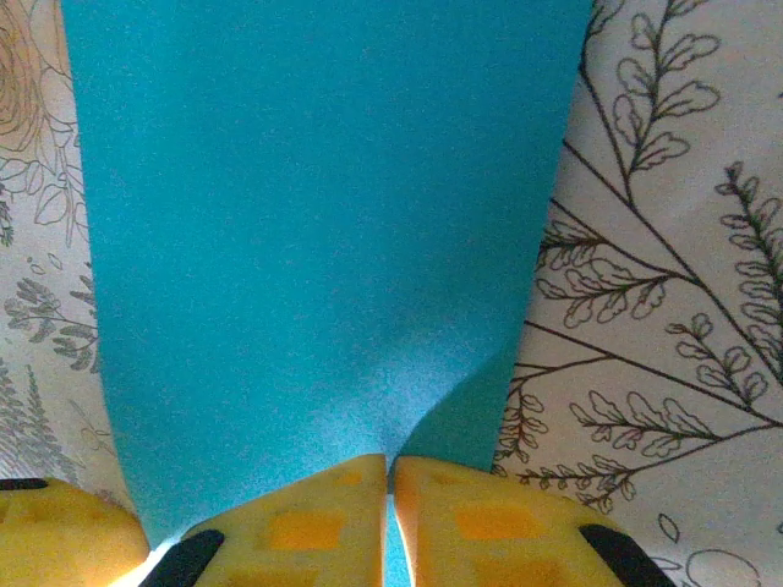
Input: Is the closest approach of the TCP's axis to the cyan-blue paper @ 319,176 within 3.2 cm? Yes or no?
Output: no
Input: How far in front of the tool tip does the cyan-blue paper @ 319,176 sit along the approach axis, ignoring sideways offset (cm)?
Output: 0.9 cm
